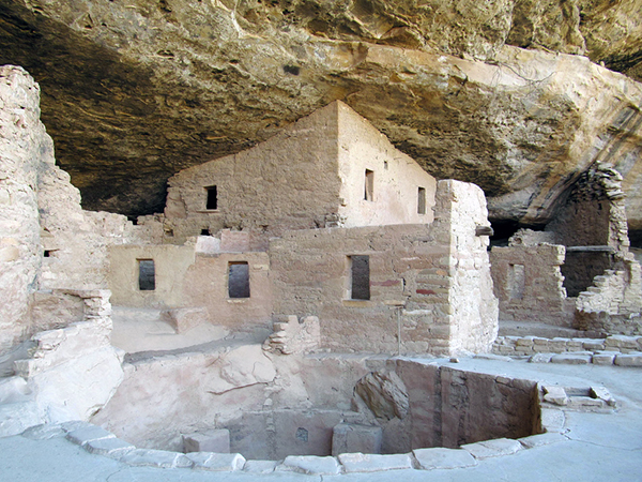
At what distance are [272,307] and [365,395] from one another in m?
2.15

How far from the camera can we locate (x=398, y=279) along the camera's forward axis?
701 centimetres

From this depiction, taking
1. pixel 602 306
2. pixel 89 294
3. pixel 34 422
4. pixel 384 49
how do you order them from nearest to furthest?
pixel 34 422
pixel 89 294
pixel 384 49
pixel 602 306

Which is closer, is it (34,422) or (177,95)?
(34,422)

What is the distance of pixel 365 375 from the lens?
269 inches

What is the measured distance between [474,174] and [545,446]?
911cm

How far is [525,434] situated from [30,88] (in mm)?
6817

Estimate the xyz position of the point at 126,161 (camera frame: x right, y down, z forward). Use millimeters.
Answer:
(-4105, -1684, 10390)

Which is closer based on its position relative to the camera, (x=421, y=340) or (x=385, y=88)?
(x=421, y=340)

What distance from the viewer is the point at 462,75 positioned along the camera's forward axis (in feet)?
28.4

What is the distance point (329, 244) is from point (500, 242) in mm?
10121

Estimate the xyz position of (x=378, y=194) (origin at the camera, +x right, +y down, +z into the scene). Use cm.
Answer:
(118, -96, 1020)

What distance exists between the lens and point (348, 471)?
3.28m

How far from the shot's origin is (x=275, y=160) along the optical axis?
9671 millimetres

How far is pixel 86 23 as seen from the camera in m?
6.24

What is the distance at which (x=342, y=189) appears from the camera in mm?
9059

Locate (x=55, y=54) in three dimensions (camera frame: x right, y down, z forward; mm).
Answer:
(-3622, -2543, 6687)

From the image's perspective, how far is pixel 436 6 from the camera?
295 inches

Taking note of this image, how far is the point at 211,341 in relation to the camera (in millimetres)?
7827

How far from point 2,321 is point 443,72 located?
739 cm

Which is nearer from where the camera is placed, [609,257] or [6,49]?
[6,49]

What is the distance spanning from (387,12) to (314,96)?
78.3 inches

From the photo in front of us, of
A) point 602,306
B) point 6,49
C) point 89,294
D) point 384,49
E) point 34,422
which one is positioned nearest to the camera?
point 34,422
